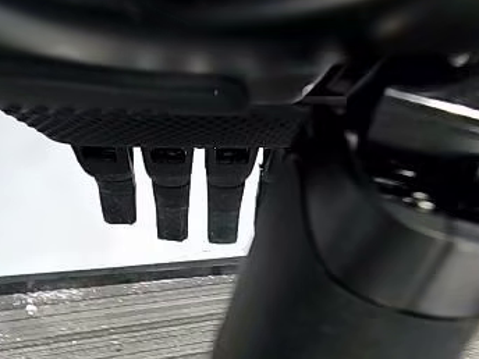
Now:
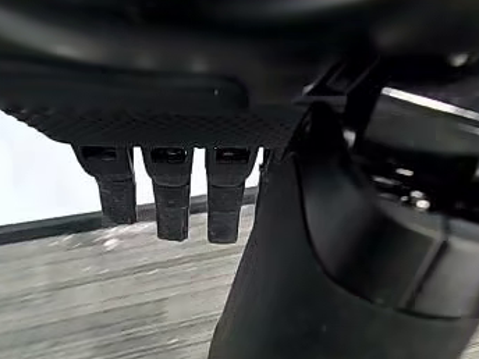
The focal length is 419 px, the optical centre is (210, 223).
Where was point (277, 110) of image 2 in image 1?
on the gripper
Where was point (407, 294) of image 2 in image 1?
on the gripper
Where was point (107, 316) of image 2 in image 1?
out of view
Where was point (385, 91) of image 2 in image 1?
on the gripper
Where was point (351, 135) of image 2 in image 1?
on the gripper
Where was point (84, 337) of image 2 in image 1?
out of view
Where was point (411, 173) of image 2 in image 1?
on the gripper
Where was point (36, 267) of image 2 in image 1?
out of view
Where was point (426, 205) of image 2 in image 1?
on the gripper
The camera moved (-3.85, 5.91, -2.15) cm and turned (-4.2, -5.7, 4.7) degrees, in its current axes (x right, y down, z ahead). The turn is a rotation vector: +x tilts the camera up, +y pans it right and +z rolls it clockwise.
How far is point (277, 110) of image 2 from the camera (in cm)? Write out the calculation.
In image 1: it moves with the camera, so can't triangulate
Depth ≈ 7.7 cm
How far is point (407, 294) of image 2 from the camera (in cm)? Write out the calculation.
In image 1: it moves with the camera, so can't triangulate
Depth ≈ 5.1 cm
